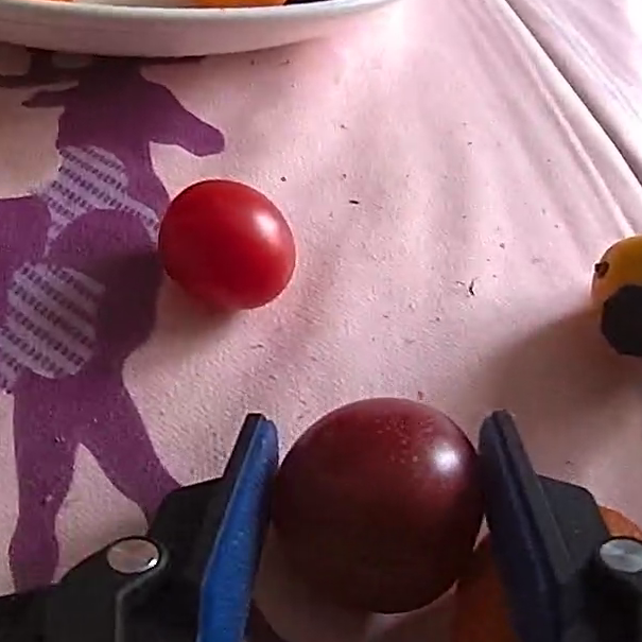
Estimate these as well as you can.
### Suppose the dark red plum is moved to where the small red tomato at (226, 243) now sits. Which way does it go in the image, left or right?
Left

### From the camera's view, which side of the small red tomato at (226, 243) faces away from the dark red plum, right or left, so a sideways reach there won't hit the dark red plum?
Left

